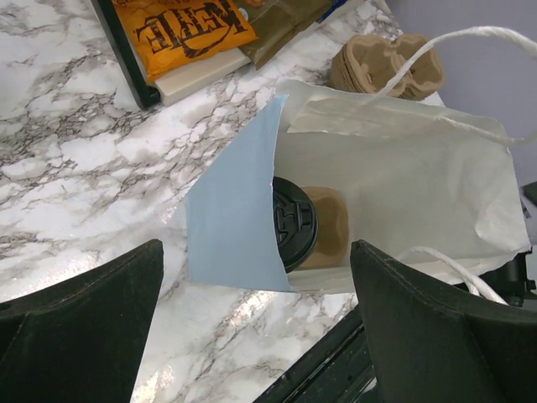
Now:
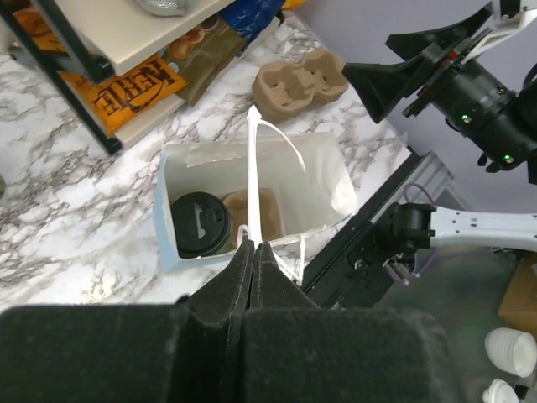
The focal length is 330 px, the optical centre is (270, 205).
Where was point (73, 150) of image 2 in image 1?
[95, 93]
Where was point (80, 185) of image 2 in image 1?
[95, 141]
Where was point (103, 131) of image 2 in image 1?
[142, 73]
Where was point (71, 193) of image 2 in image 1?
[82, 149]
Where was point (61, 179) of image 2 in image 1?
[72, 127]
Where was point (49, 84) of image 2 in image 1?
[77, 0]
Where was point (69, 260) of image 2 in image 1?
[62, 242]
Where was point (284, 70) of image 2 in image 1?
[375, 48]
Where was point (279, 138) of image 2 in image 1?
[430, 115]
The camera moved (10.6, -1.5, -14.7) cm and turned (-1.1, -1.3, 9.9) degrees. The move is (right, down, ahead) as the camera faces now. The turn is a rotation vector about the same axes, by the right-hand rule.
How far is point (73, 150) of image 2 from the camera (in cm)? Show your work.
Same point in image 1: (95, 93)
Lens distortion: small
With the camera's turn undone = (95, 93) rotated by (1.1, 1.3, -9.9) degrees = (86, 118)
Parallax in y = 118 - 150 = -32 px
Pixels from centre = 118 - 205 = -87 px
Depth = (focal length * move down - pixels from centre * move ahead) / parallax = (330 * (-1.5) - (-87) * (-14.7)) / (-32) = (-495 - 1278.9) / (-32) = -1773.9 / (-32) = 55.4 cm
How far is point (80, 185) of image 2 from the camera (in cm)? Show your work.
Same point in image 1: (95, 141)
Lens distortion: small
With the camera's turn undone = (95, 141) rotated by (1.1, 1.3, -9.9) degrees = (95, 165)
Parallax in y = 165 - 185 = -20 px
Pixels from centre = 165 - 205 = -40 px
Depth = (focal length * move down - pixels from centre * move ahead) / parallax = (330 * (-1.5) - (-40) * (-14.7)) / (-20) = (-495 - 588) / (-20) = -1083 / (-20) = 54.1 cm
